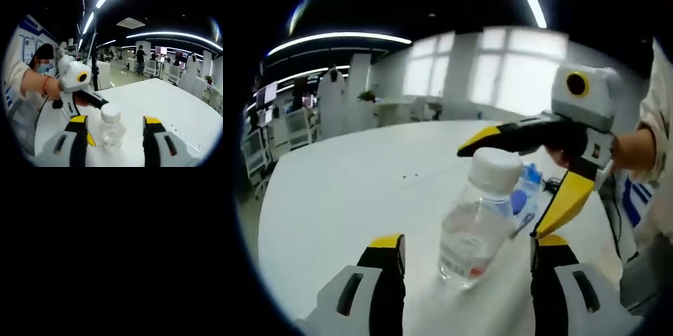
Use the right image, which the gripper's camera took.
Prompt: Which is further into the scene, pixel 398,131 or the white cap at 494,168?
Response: pixel 398,131

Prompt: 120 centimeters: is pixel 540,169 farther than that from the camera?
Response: nope

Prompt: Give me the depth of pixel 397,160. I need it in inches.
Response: approx. 17.3 inches

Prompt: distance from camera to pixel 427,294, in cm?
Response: approx. 13.9 centimeters

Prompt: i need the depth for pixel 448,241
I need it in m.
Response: approx. 0.108 meters

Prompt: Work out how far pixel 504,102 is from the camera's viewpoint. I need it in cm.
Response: approx. 233.8 centimeters

